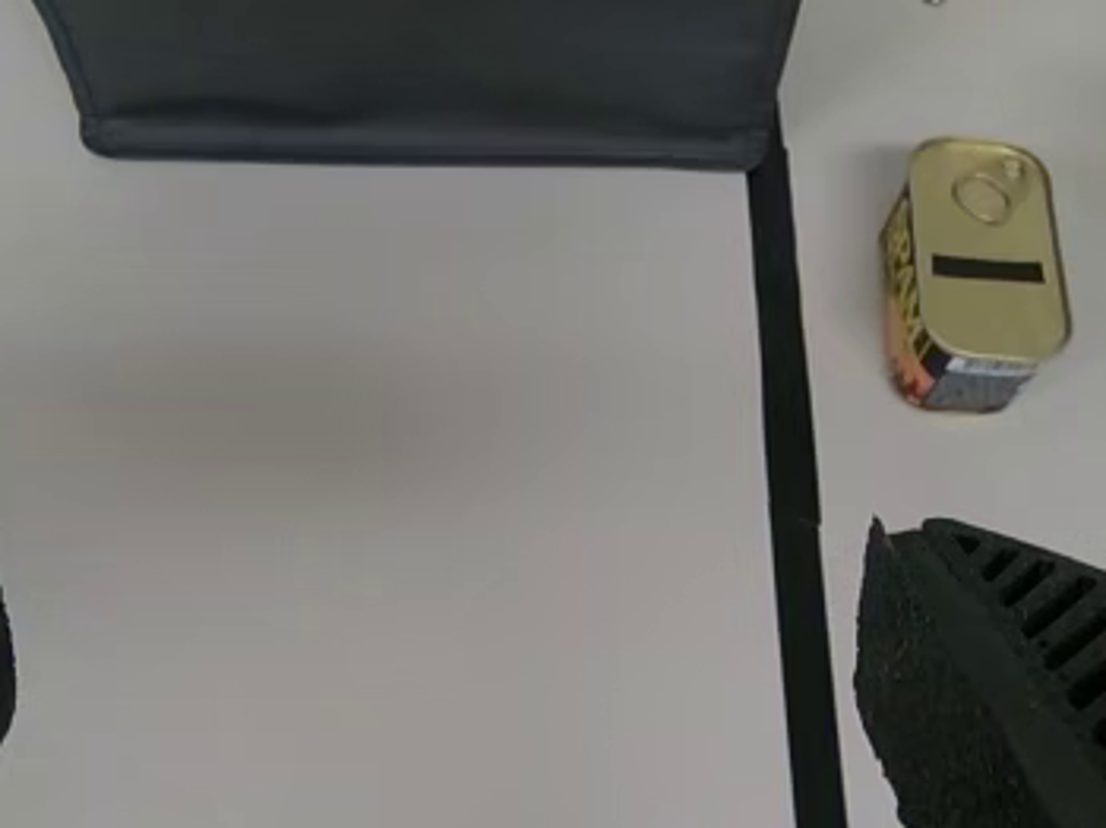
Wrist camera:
What's the Spam can @ (974, 260)'s width, in centimetres?
6.4 centimetres.
How long is the Spam can @ (974, 260) in actual size, in centimetres?
11.0 centimetres.
What's the depth of the Spam can @ (974, 260) in this frame, in centimetres?
47.1 centimetres.
